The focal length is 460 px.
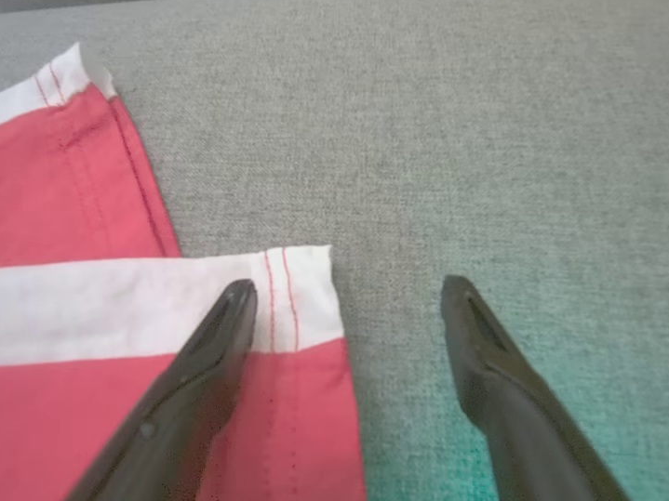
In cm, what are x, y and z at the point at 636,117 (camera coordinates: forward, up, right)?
(13.4, 4.0, 9.0)

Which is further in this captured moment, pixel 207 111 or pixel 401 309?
pixel 207 111

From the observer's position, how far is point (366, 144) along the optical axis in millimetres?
138

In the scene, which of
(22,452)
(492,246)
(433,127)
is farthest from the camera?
(433,127)

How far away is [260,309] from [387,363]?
32 mm

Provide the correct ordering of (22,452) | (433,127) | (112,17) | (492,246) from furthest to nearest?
1. (112,17)
2. (433,127)
3. (492,246)
4. (22,452)

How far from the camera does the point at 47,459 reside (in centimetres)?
9.1

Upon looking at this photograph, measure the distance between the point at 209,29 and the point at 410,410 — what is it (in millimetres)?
156

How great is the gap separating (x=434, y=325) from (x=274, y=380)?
4.1cm

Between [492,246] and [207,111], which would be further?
[207,111]

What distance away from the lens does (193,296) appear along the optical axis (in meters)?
0.107

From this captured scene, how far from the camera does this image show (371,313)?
0.113 m

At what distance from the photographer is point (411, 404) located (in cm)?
10.3

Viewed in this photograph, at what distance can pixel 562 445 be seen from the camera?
6.5 cm

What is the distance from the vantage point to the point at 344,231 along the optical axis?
0.125 meters

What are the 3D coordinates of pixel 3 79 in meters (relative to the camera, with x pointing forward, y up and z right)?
(0.175, 0.066, -0.128)

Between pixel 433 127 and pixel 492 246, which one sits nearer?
pixel 492 246

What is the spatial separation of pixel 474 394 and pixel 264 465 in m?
0.042

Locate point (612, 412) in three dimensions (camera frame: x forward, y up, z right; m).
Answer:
(0.099, -0.036, 0.062)

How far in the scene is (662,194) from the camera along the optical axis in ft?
0.399

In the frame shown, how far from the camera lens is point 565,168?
12.8 cm

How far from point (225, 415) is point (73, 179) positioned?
9.3cm

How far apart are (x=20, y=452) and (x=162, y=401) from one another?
4.5cm
